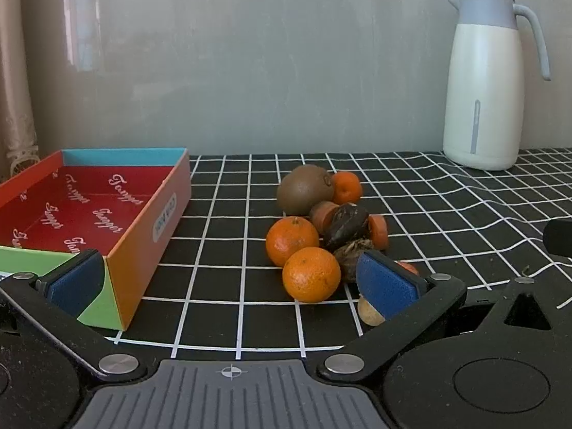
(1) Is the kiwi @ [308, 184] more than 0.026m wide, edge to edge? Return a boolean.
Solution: true
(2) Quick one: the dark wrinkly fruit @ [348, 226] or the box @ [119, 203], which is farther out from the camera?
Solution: the box
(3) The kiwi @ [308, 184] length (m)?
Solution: 0.058m
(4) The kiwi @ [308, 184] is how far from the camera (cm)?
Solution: 36.4cm
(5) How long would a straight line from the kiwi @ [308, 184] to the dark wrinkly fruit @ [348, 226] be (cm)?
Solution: 7.7cm
